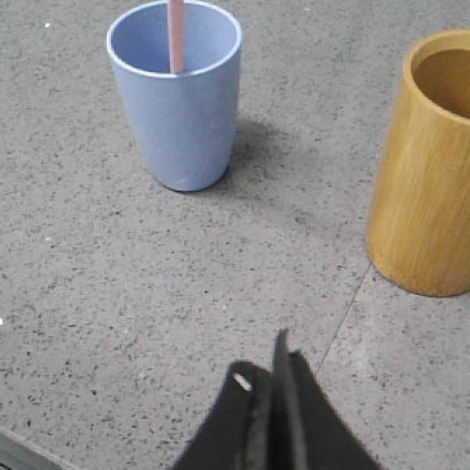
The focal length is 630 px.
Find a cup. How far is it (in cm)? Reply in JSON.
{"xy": [182, 113], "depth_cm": 36.6}
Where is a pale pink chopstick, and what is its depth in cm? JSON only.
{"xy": [177, 3], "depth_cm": 29.7}
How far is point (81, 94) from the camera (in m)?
0.50
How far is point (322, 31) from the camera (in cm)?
56.1
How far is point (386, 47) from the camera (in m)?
0.55
